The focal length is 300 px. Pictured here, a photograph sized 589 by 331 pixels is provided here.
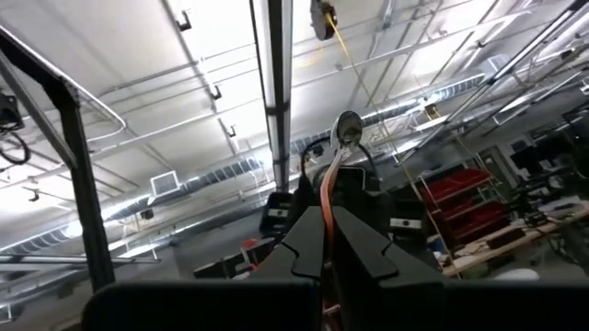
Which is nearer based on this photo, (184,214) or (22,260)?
(22,260)

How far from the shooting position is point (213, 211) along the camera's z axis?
192.70 inches

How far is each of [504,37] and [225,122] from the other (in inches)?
160.01

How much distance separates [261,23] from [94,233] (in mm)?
1218

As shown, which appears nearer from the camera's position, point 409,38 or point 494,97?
point 409,38

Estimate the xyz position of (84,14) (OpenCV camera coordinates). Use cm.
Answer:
(-139.5, -101.1, 193.7)

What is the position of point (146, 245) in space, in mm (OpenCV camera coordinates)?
(-2380, 1252, 4719)

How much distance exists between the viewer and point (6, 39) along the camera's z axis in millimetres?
600

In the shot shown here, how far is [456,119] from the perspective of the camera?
16.489 feet

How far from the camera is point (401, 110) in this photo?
4497 mm

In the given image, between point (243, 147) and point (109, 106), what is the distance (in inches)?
69.90

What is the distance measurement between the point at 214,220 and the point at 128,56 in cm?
312.1

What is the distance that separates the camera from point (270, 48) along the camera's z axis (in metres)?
1.631

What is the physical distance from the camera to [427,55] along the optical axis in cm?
387.9

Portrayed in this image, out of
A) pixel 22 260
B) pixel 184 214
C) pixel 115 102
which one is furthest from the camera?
pixel 184 214

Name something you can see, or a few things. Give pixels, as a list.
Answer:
- orange-handled spoon [347,129]

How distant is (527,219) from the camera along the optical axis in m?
2.425

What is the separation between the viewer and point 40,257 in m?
3.538
